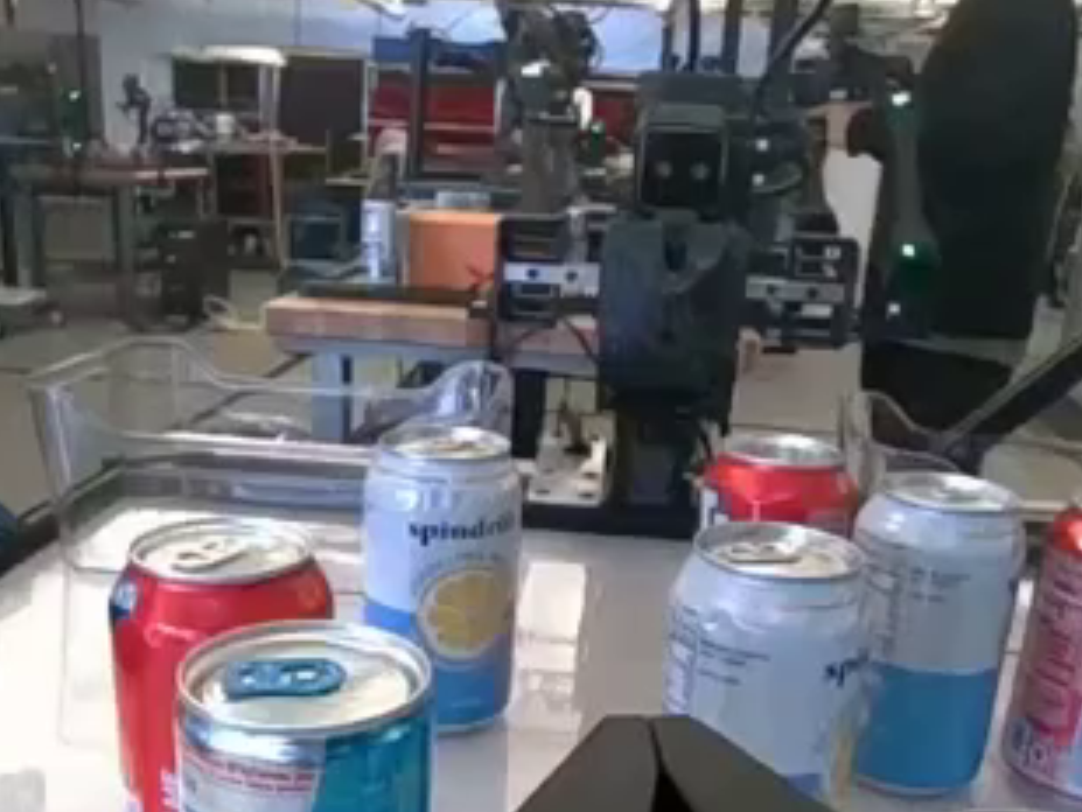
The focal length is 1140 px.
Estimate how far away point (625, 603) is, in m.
0.628
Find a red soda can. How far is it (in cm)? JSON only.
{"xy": [779, 477], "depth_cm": 48.1}
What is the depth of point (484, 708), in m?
0.492
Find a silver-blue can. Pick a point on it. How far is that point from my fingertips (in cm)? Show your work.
Where the fingertips would meet: pixel (663, 771), depth ≈ 11.0 cm
Silver-blue can: pixel (306, 691), depth ≈ 23.2 cm
Forward = object depth - fingertip depth = 23.2 - 11.0 = 12.2 cm
Right of the fingertips ≈ -6.2 cm
Down from the fingertips ≈ 0.5 cm
Total distance = sqrt(forward^2 + right^2 + down^2) = sqrt(12.2^2 + (-6.2)^2 + 0.5^2) = 13.7 cm
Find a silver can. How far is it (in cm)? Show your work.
Location: (765, 621)
Opposite edges: (671, 636), (861, 669)
Apparent span = sqrt((861 - 671)^2 + (669 - 636)^2) = 193 px
Physical span ≈ 6.1 cm
Depth = focal length * physical span / apparent span = 1140 * 6.1 / 193 = 36.0 cm
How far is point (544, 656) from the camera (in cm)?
55.9
